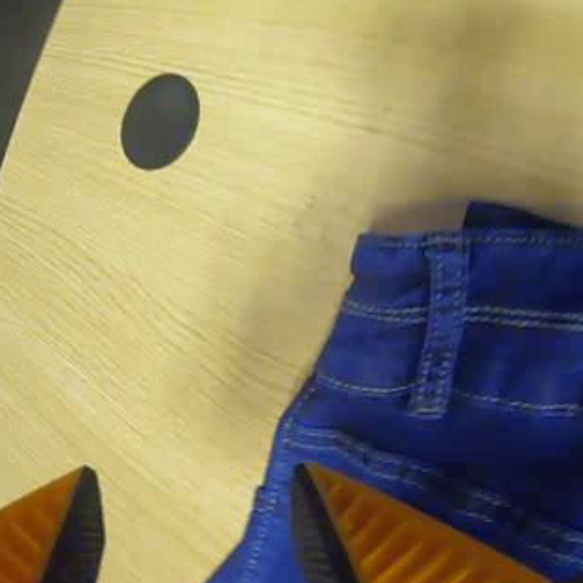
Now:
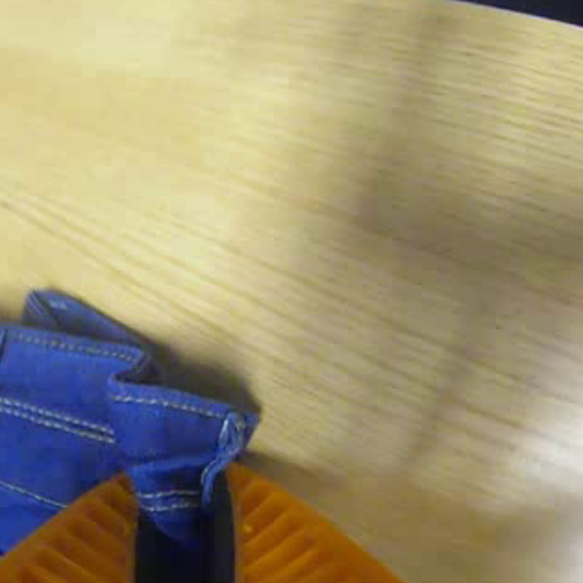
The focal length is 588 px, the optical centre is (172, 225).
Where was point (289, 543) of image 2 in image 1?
on the gripper
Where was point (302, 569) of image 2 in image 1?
on the gripper
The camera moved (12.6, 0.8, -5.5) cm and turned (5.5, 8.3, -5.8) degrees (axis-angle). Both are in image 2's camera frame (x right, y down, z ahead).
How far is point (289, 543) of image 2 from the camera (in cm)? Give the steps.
In image 1: it moves with the camera, so can't triangulate
Estimated depth ≈ 10.3 cm
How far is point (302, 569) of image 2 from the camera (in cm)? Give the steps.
In image 1: it moves with the camera, so can't triangulate
Estimated depth ≈ 9.3 cm
